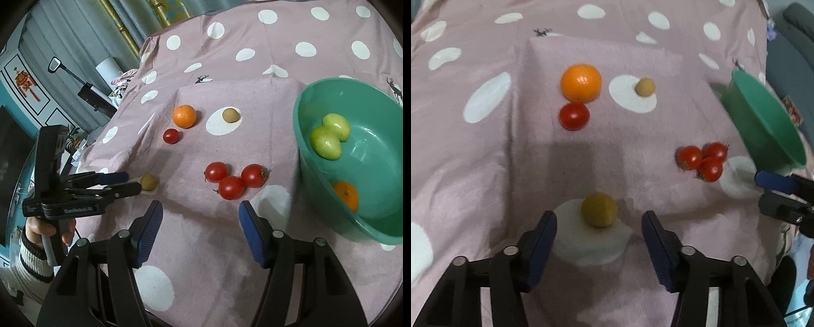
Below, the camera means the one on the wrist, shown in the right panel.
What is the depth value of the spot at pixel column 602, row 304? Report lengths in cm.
10.4
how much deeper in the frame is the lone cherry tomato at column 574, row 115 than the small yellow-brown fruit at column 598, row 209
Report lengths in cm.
3.4
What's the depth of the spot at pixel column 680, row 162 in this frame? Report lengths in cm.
19.3
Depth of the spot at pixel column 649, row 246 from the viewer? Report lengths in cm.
9.7
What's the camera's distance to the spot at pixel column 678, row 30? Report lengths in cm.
42.8
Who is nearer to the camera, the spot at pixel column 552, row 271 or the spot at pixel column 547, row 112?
spot at pixel column 552, row 271
